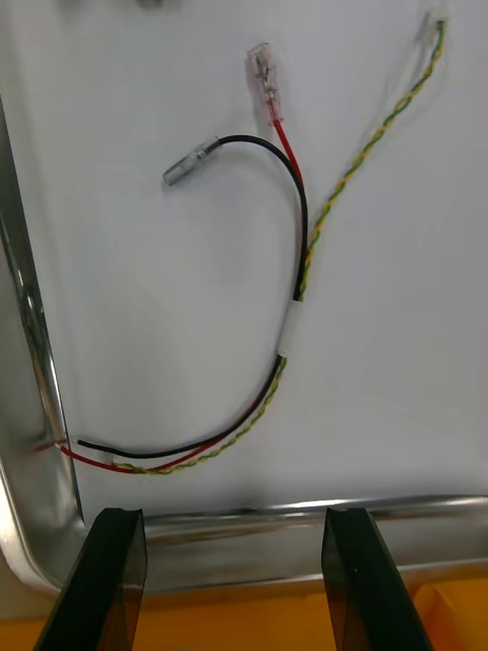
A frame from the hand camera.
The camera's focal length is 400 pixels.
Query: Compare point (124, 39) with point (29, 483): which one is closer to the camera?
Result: Point (124, 39).
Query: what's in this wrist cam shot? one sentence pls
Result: A wiring harness with black, red and twisted yellow-green wires lies on a white surface in a shiny metal tray, with two dark gripper fingers at the bottom edge and something orange below the tray.
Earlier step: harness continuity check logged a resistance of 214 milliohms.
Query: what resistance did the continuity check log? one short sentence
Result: The continuity check logged 214 milliohms.
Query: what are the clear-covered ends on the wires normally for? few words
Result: making electrical connections
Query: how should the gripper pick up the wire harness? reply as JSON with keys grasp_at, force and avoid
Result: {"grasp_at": "white sleeve where the wires are bundled together", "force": "light", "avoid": "pulling on the connectors or the loose wire ends"}
